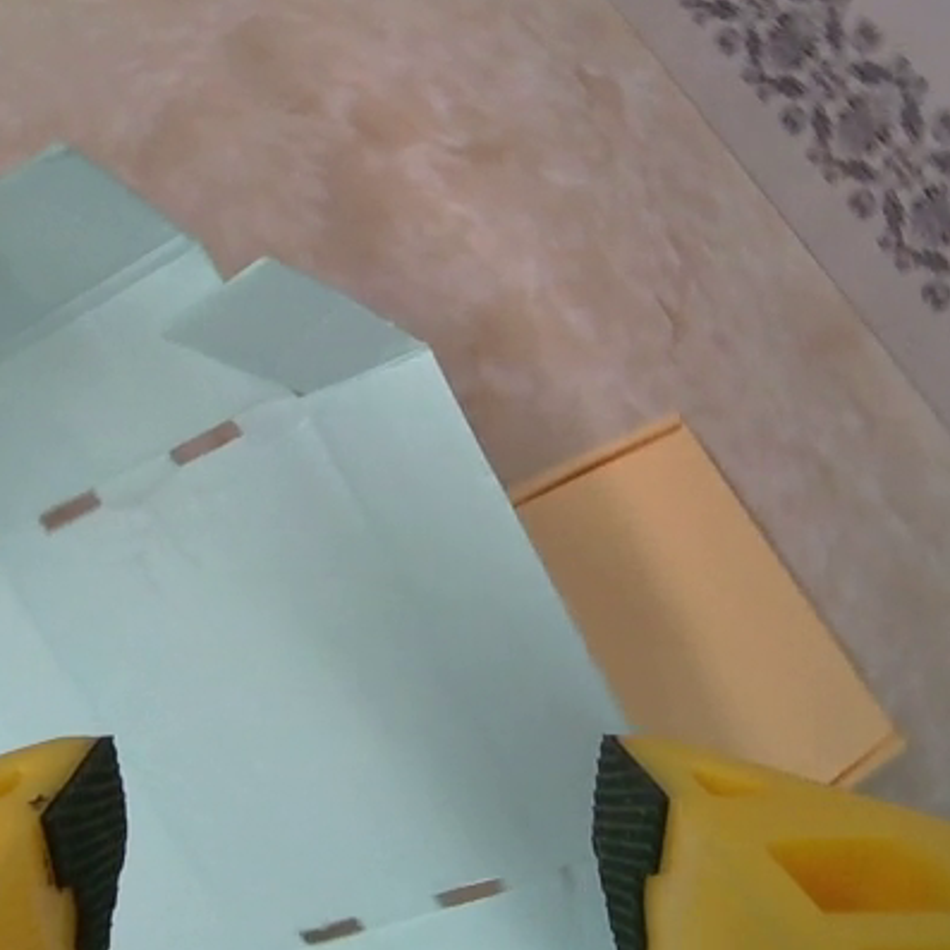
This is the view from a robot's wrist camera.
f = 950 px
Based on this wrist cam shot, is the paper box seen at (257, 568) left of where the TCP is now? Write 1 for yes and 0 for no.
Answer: 1
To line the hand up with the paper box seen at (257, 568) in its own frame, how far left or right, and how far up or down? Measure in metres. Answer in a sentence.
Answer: Go 0.025 m to the left and 0.063 m down.
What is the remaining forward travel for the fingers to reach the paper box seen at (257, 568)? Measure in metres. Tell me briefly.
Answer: Roughly 0.130 m ahead of the tips.
